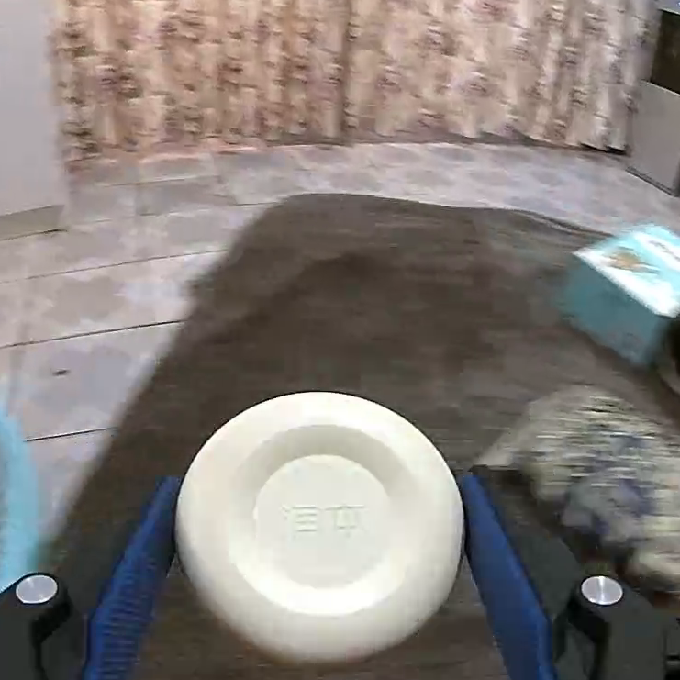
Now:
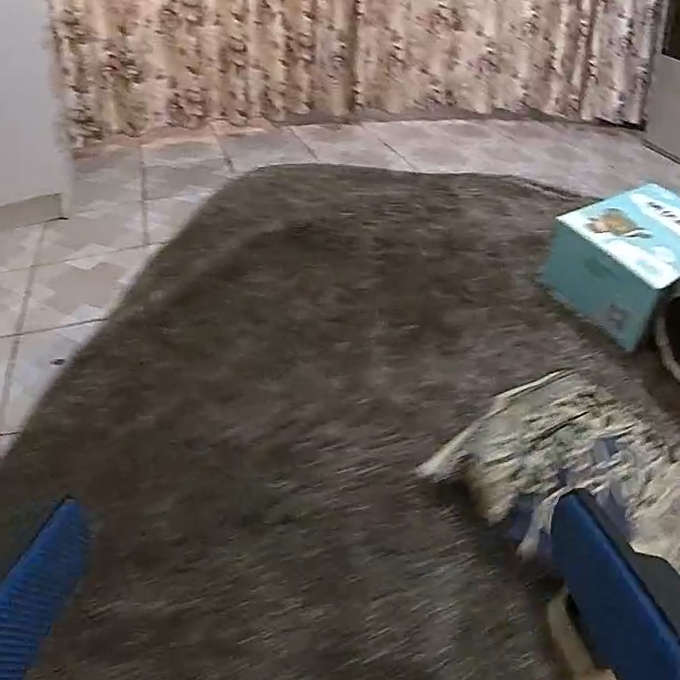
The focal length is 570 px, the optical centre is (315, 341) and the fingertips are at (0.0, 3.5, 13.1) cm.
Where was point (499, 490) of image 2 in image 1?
[545, 476]
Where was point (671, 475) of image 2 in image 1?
[679, 467]
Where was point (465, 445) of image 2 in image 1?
[512, 442]
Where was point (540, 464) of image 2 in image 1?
[575, 456]
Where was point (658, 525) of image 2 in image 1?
[673, 505]
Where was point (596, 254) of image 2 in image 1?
[610, 287]
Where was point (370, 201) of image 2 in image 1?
[405, 232]
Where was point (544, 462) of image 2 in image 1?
[579, 454]
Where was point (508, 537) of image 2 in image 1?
[554, 512]
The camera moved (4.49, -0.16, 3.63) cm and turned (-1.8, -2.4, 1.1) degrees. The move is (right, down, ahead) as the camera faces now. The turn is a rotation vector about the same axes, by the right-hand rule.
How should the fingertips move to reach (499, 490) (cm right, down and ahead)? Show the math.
Match in image 1: (545, 476)
Lens distortion: too large to triangulate
Depth ≈ 17.6 cm
Right of the camera ≈ 6.1 cm
Down from the camera ≈ 4.9 cm
Offset = (right, down, depth) − fingertips = (6.1, 4.9, 17.6) − (0.0, 3.5, 13.1) = (6.1, 1.4, 4.5) cm
Would closing now pinch that exact spot? no
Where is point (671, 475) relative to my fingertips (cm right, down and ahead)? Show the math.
Match in image 1: (679, 467)
Lens distortion: too large to triangulate
Depth ≈ 18.0 cm
Right of the camera ≈ 13.5 cm
Down from the camera ≈ 5.1 cm
Offset = (right, down, depth) − fingertips = (13.5, 5.1, 18.0) − (0.0, 3.5, 13.1) = (13.5, 1.6, 4.9) cm
Would closing now pinch that exact spot? no
